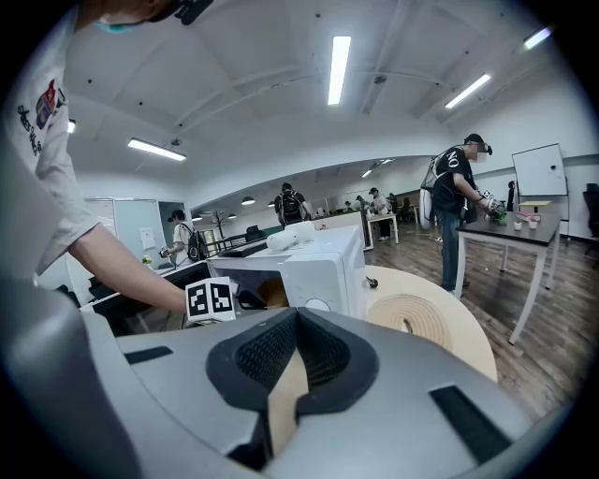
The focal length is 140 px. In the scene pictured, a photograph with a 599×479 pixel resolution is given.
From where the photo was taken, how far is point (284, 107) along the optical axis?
2534 mm

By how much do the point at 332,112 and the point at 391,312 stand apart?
4.091 m

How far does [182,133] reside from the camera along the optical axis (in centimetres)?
228.4

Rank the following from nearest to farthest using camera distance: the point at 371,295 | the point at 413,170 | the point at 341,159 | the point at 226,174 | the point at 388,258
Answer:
the point at 371,295, the point at 388,258, the point at 341,159, the point at 226,174, the point at 413,170

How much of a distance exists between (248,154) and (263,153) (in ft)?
1.319

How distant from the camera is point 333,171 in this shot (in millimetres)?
4550

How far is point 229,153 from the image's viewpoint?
10.440 feet

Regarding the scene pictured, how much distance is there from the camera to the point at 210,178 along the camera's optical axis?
11.050 ft

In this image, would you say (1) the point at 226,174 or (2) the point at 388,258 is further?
(1) the point at 226,174

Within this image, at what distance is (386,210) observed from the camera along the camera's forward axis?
3.508m

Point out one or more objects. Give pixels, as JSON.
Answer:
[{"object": "container", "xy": [272, 292]}]

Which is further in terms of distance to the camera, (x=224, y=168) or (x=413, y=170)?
(x=413, y=170)

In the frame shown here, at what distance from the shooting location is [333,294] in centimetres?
18.2

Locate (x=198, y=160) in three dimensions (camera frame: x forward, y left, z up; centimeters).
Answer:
(329.1, 285.9, 225.0)

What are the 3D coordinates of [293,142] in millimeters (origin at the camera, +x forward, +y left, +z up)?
(2974, 111, 2262)

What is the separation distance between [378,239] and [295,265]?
456.5 centimetres

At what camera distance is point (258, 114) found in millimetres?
2612

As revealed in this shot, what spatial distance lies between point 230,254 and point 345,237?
0.277 m
